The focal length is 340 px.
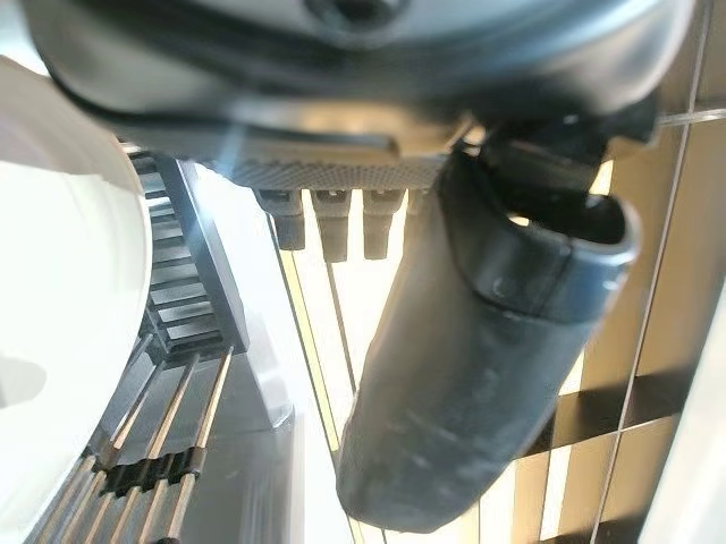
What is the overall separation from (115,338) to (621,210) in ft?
0.662

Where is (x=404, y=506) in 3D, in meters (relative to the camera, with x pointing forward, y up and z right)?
(0.069, -0.044, 0.005)

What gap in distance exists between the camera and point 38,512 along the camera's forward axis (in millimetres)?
145

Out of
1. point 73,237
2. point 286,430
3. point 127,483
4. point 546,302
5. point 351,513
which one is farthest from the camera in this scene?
point 286,430

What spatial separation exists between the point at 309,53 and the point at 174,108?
21 mm

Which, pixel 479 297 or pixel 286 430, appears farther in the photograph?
pixel 286 430

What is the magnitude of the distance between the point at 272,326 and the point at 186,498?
0.179 metres

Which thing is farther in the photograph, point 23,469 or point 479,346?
point 23,469

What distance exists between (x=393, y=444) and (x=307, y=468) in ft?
1.140

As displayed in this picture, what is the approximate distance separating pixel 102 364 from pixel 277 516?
0.769 feet

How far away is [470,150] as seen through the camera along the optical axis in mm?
54

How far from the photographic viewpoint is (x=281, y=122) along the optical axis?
50mm

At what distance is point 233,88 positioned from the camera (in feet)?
0.150

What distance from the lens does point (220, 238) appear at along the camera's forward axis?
29.1 cm

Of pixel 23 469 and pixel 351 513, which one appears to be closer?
pixel 351 513

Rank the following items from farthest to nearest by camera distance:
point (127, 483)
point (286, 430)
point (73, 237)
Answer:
point (286, 430) > point (127, 483) > point (73, 237)

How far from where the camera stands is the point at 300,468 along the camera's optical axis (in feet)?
1.176

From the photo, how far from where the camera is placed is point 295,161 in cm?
6.3

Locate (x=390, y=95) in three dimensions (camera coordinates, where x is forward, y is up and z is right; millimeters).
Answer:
(46, 25, 2)

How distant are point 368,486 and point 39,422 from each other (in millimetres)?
173

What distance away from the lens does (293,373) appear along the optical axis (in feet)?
1.294

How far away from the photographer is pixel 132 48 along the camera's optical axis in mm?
42

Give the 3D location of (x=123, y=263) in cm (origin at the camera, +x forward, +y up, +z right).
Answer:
(15.0, 1.0, -11.1)
